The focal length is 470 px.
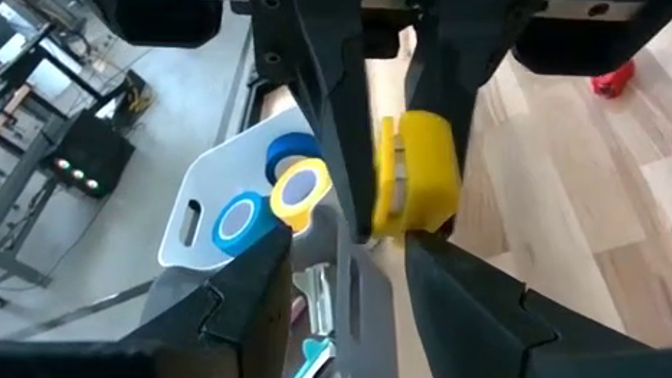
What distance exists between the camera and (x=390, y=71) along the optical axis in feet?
1.733

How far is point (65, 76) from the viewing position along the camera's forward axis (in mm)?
3965

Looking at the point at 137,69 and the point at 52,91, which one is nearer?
the point at 52,91

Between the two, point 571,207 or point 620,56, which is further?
point 571,207

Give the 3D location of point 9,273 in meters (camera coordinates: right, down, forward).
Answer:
(-2.323, 0.605, 3.211)

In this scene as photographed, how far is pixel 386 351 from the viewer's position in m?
0.303

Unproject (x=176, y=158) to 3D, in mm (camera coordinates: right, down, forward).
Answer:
(-1105, -209, 3169)

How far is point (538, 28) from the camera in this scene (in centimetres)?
17.1

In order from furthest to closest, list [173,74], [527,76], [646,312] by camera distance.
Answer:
[173,74]
[527,76]
[646,312]

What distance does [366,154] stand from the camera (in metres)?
0.112

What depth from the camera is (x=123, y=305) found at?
7.839ft

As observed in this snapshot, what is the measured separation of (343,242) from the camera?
0.997ft

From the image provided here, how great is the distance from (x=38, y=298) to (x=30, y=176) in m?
0.919

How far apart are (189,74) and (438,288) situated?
4.399 meters

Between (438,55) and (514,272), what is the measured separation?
0.219 m

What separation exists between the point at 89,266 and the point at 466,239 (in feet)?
10.185

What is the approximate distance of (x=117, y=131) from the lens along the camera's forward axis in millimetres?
3718

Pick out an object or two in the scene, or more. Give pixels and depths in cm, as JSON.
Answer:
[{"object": "white bin", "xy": [187, 214], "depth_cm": 46.8}]
